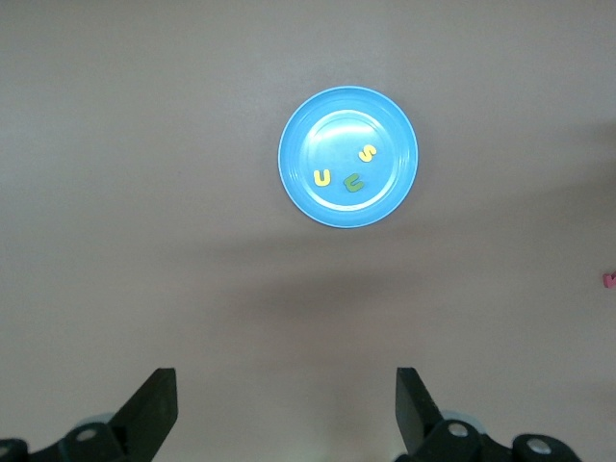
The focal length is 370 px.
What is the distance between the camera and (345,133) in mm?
537

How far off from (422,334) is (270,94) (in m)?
0.44

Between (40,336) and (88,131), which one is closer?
(88,131)

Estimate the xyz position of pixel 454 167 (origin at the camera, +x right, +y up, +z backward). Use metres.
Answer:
(0.213, 0.100, -0.552)

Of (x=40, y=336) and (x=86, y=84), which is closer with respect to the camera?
(x=86, y=84)

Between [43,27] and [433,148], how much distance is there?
57.9 centimetres

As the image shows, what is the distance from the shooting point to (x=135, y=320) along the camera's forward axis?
0.61 meters

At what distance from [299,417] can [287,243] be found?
0.31m

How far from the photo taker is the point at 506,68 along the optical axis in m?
0.52

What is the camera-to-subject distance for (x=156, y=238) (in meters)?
0.58

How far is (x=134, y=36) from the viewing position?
52.0 centimetres

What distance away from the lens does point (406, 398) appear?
134 mm

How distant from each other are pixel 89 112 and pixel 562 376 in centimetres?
85.8

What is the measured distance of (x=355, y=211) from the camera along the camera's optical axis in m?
0.55

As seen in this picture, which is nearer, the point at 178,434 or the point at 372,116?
the point at 372,116

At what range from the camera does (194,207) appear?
0.57 m

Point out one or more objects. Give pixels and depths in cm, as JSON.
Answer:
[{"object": "blue plate", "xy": [349, 157], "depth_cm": 54.5}]

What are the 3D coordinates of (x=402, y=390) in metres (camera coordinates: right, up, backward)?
(0.034, -0.058, -0.139)
